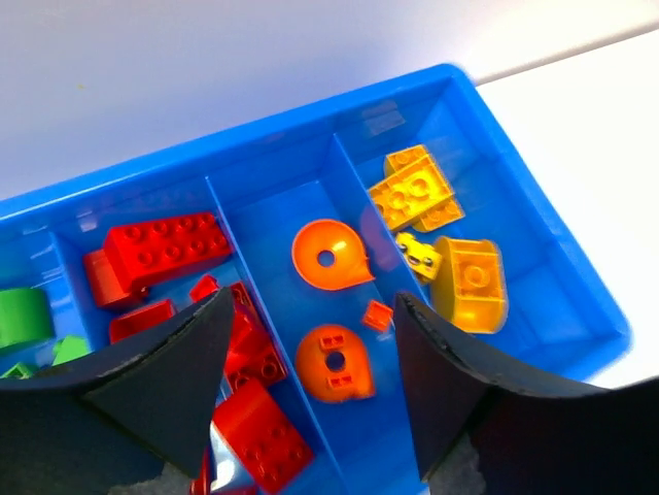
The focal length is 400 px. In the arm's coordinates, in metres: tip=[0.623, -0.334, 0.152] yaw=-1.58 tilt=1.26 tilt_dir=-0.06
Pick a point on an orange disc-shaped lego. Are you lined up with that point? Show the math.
Orange disc-shaped lego: at (333, 368)
Where the gripper would land if lowered straight down: (287, 345)
Error right in the picture ≈ 0.028 m
Error up in the picture ≈ -0.015 m
Picture right, in the arm's axes = (cos(yaw), sin(yaw)) = (cos(-1.58), sin(-1.58)) = (-0.009, -1.000)
Picture up, in the arm's axes = (-sin(yaw), cos(yaw)) = (1.000, -0.009)
Move = error right * picture right + error up * picture up = 0.028 * (-0.009, -1.000) + (-0.015) * (1.000, -0.009) = (-0.015, -0.028) m
New position = tip + move = (0.623, -0.334) + (-0.015, -0.028) = (0.608, -0.362) m
Distance to move = sqrt((-0.015)^2 + (-0.028)^2) = 0.032 m
Lined up (within 0.02 m)? 0.032 >= 0.02, so no
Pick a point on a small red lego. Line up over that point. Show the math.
Small red lego: at (259, 433)
Where the gripper would land if lowered straight down: (287, 345)
Error right in the picture ≈ -0.015 m
Error up in the picture ≈ -0.051 m
Picture right, in the arm's axes = (cos(yaw), sin(yaw)) = (cos(-1.58), sin(-1.58)) = (-0.009, -1.000)
Picture up, in the arm's axes = (-sin(yaw), cos(yaw)) = (1.000, -0.009)
Move = error right * picture right + error up * picture up = -0.015 * (-0.009, -1.000) + (-0.051) * (1.000, -0.009) = (-0.051, 0.015) m
New position = tip + move = (0.623, -0.334) + (-0.051, 0.015) = (0.572, -0.319) m
Distance to move = sqrt((-0.051)^2 + 0.015^2) = 0.053 m
Already lined up (within 0.02 m)? 0.053 >= 0.02, so no
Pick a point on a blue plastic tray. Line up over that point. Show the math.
Blue plastic tray: at (280, 172)
Where the gripper would land if lowered straight down: (287, 345)
Error right in the picture ≈ -0.013 m
Error up in the picture ≈ 0.106 m
Picture right, in the arm's axes = (cos(yaw), sin(yaw)) = (cos(-1.58), sin(-1.58)) = (-0.009, -1.000)
Picture up, in the arm's axes = (-sin(yaw), cos(yaw)) = (1.000, -0.009)
Move = error right * picture right + error up * picture up = -0.013 * (-0.009, -1.000) + 0.106 * (1.000, -0.009) = (0.106, 0.012) m
New position = tip + move = (0.623, -0.334) + (0.106, 0.012) = (0.729, -0.322) m
Distance to move = sqrt(0.106^2 + 0.012^2) = 0.107 m
Already lined up (within 0.02 m)? 0.107 >= 0.02, so no
